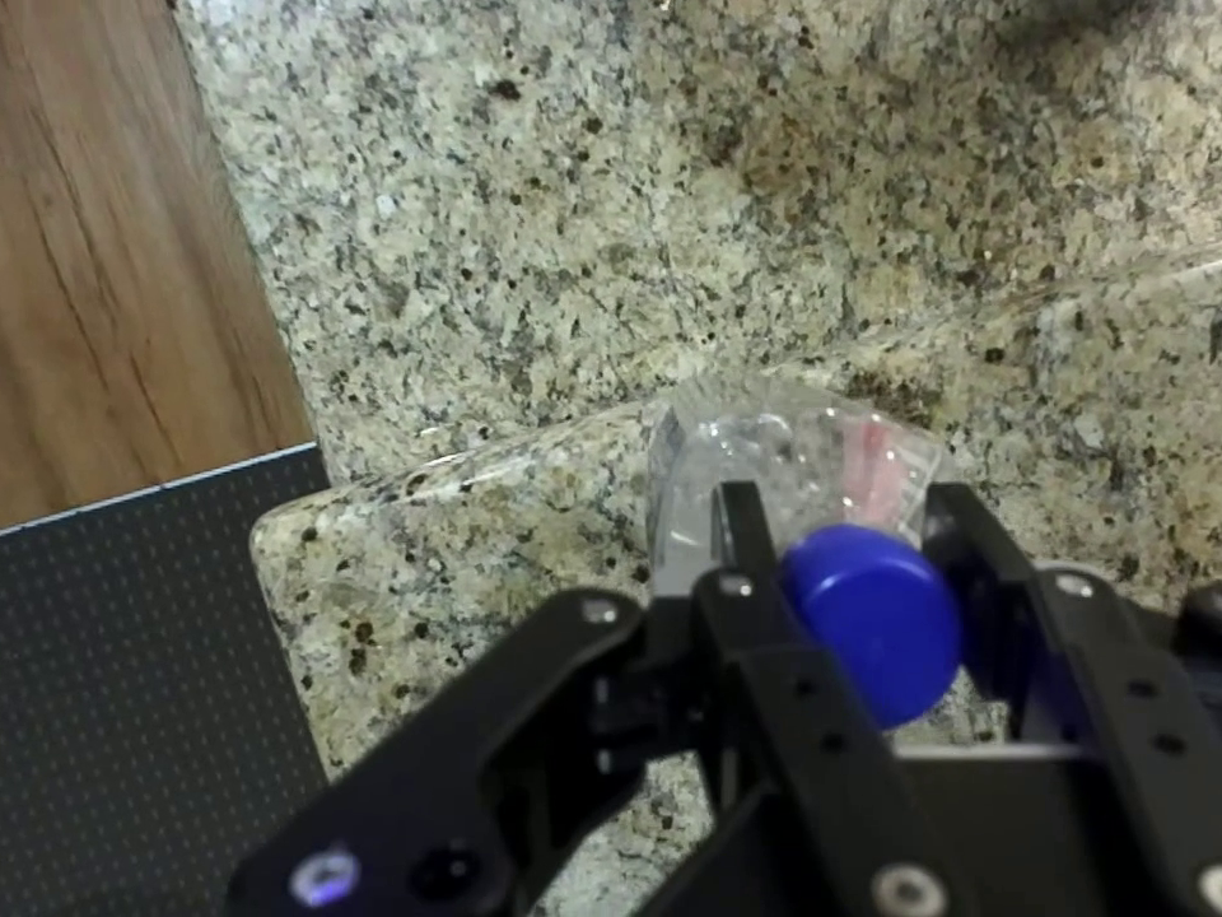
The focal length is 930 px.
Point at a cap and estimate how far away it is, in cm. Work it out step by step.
Location: (876, 624)
Edges: (818, 529), (943, 693)
Apparent span = √((943 - 818)² + (693 - 529)²) = 206 px
Physical span ≈ 3.2 cm
Depth = focal length · physical span / apparent span = 930 · 3.2 / 206 = 14.4 cm
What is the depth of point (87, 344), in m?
1.224
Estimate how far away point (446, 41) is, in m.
0.422
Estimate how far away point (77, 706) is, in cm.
128.4
